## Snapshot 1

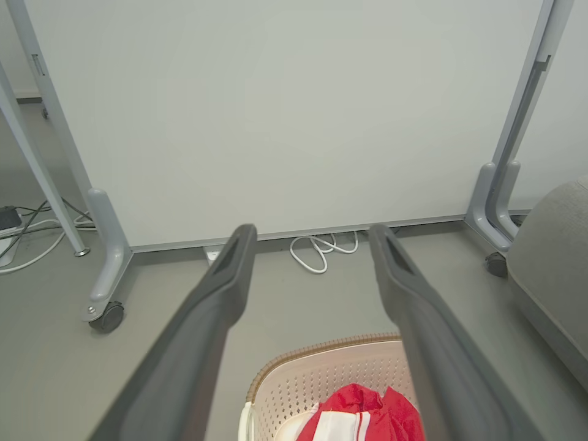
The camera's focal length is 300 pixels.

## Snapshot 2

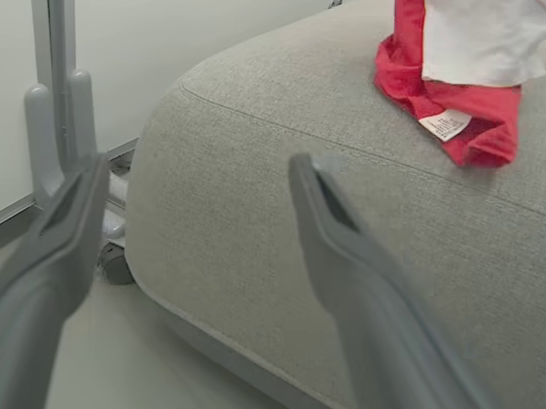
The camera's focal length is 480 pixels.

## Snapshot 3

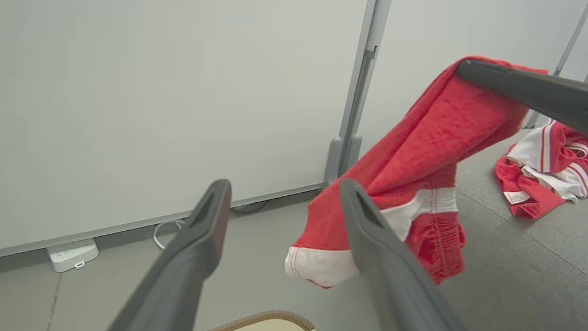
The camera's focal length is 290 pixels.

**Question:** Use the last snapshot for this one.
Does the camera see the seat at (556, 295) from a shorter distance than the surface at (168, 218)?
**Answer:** Yes

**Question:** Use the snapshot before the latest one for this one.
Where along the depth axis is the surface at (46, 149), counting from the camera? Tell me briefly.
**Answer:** Estimated at 64 centimetres.

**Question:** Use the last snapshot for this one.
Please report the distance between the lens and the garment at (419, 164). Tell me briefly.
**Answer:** I'd estimate 18 centimetres.

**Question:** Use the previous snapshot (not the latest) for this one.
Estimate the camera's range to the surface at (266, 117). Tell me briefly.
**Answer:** About 38 centimetres.

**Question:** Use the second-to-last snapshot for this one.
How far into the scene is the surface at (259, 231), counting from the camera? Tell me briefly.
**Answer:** About 39 centimetres.

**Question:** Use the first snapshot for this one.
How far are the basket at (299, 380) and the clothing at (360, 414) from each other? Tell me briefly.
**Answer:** My estimate is 10 centimetres.

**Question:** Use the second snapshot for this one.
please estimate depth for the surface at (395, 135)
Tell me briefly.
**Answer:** About 35 centimetres.

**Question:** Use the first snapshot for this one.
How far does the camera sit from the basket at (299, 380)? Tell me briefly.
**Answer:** Its depth is about 46 centimetres.

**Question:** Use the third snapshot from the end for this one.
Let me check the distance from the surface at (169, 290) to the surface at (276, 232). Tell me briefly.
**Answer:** Best guess: 29 centimetres.

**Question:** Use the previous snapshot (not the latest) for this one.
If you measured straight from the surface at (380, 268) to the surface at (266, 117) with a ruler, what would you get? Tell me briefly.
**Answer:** approx 31 centimetres

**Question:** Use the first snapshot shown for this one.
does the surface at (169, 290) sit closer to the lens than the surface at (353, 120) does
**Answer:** No

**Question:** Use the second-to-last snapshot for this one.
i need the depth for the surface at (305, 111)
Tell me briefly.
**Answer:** It's about 38 centimetres away.

